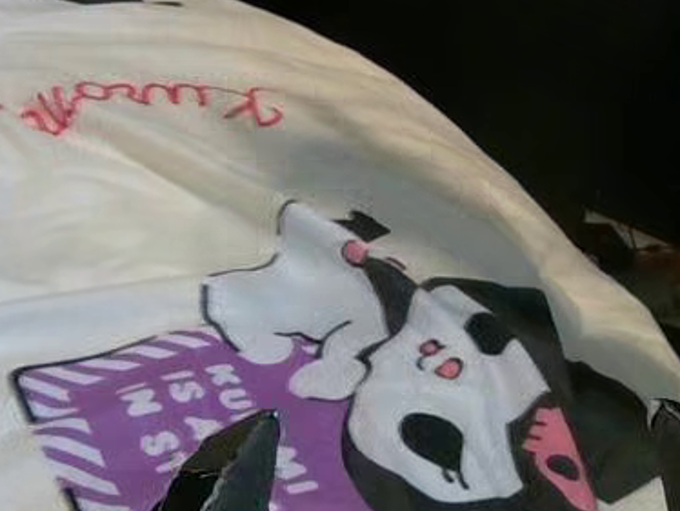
**Out of pixel (222, 226) and pixel (410, 410), which is closer in? Format: JSON**
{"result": "pixel (410, 410)"}

**Estimate the camera's range to pixel (490, 437). [centimeters] Format: JSON**
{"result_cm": 23.2}

**Determine whether pixel (564, 271) or pixel (297, 82) is closer to the camera. Format: JSON**
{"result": "pixel (564, 271)"}

**Quick one: depth of pixel (140, 375) in centimeters? Format: JSON**
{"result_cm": 22.9}

